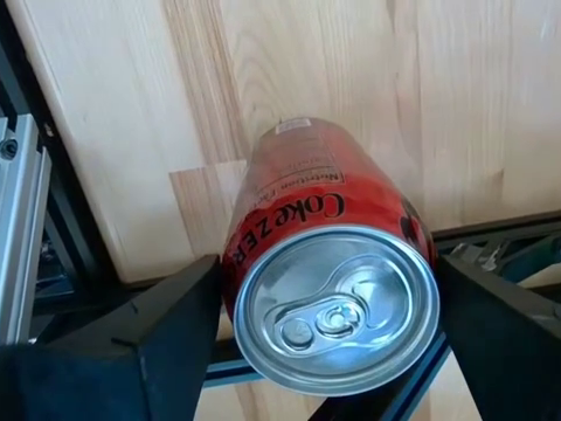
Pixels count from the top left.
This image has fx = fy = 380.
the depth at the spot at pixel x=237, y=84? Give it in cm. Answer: Its depth is about 19.4 cm.
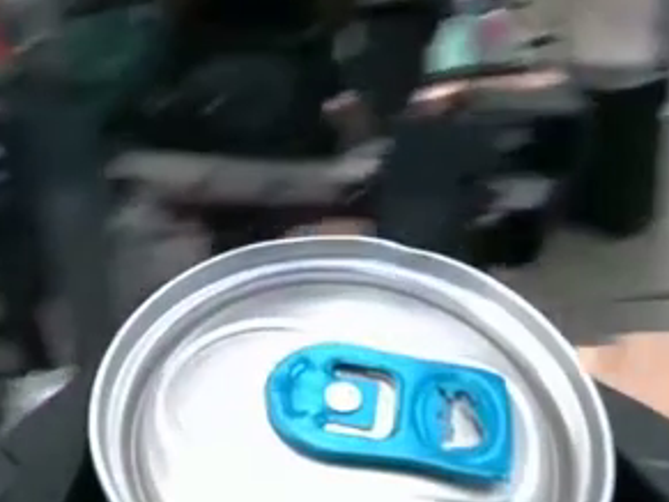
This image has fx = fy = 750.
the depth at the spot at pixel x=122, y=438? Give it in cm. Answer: Its depth is about 7.4 cm.
